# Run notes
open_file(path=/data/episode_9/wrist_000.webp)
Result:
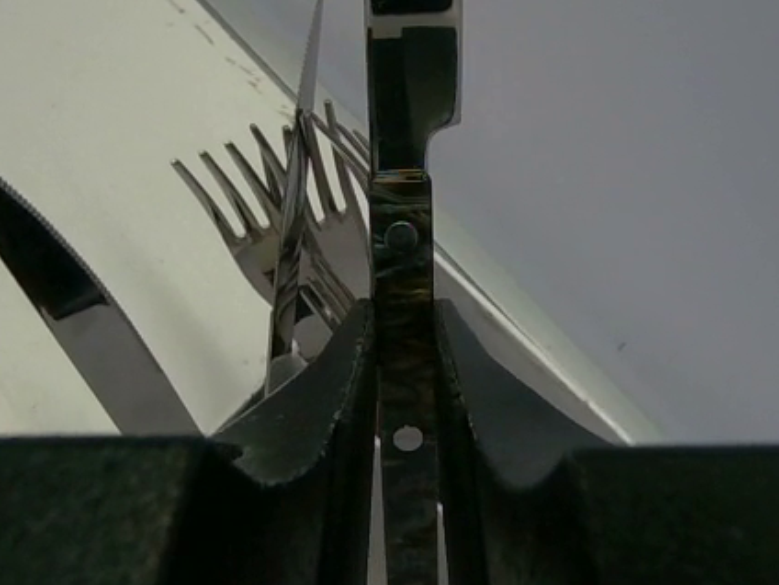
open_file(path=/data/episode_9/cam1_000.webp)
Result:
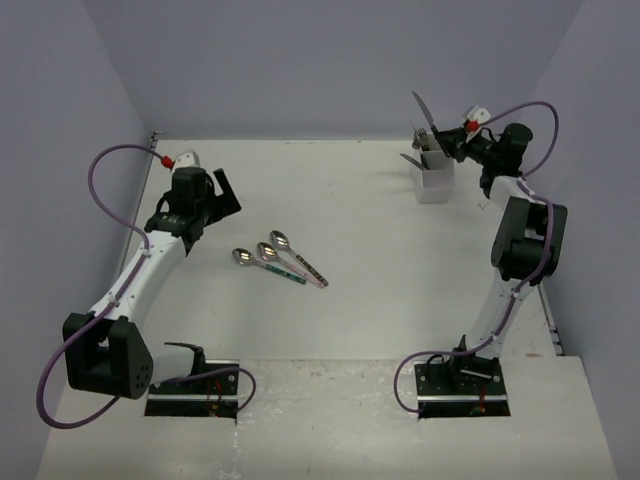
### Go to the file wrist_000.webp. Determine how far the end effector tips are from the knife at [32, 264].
90 millimetres.

